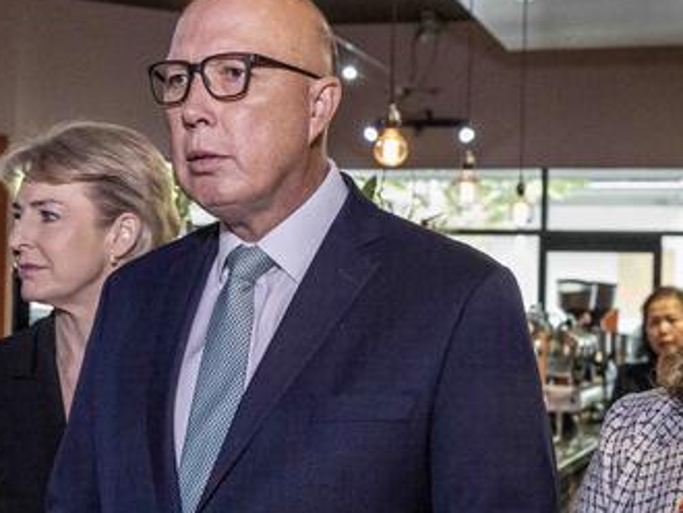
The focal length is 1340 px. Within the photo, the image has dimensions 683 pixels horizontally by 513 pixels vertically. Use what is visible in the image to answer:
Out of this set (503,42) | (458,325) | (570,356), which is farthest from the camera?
(503,42)

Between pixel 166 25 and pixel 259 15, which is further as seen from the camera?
pixel 166 25

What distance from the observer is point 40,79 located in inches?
432

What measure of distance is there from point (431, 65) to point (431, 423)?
35.4 feet

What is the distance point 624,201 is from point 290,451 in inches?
423

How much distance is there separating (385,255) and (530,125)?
10.4 m

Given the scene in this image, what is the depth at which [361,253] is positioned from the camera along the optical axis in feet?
5.15

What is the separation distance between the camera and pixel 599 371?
27.8 feet

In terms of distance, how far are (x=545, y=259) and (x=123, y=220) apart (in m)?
10.2

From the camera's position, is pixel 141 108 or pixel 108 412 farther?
pixel 141 108

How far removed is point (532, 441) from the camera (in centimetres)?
145

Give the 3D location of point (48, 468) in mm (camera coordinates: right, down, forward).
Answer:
(-466, 338, 2139)

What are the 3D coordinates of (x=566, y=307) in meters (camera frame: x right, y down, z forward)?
(1.42, 0.32, 8.41)

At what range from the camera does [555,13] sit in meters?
8.96

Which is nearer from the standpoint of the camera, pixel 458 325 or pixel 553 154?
pixel 458 325

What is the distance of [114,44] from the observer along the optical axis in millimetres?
11377

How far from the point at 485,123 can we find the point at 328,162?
33.9ft

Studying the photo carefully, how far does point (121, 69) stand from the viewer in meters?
11.4

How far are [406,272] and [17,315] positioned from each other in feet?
28.8

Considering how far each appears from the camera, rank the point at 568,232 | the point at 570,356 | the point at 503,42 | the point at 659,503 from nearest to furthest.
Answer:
the point at 659,503, the point at 570,356, the point at 503,42, the point at 568,232

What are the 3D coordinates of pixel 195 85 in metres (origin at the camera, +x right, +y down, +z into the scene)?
(-0.17, -0.20, 1.59)

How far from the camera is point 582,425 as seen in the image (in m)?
8.03

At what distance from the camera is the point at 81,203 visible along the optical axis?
7.22ft
